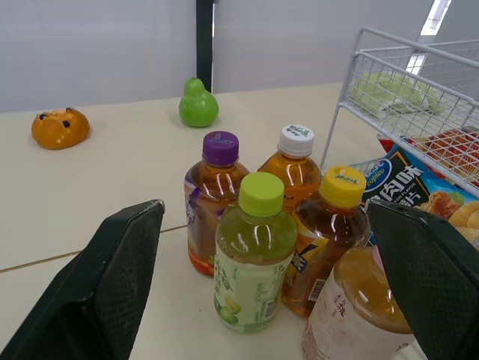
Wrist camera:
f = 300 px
(1) If someone claimed the green-capped bottle near <257, 232> is larger than the purple-cap bottle near <220, 144>, would they be in error?
Solution: no
(2) A list sorted from nearest to farthest from the camera puts the orange toy near <57, 129> before the purple-capped bottle near <213, 179>. Is that order wrong or correct?
Solution: wrong
(3) Which object has less sideways clearance from the picture's right border, the orange toy near <57, 129> or the green-capped bottle near <257, 232>?
Solution: the green-capped bottle
(4) If the arm drove the camera straight at either of the green-capped bottle near <257, 232> or the orange toy near <57, 129> at the same speed, which would leave more time to stop before impact?
Solution: the orange toy
(5) To reach the orange toy near <57, 129> from the image centre, should the gripper move away from or towards the image's left edge?
Solution: towards
(6) With a close-up lens at one fixed working distance, which of the orange toy near <57, 129> or the purple-cap bottle near <220, 144> would take more scanning to image completely?
Solution: the orange toy
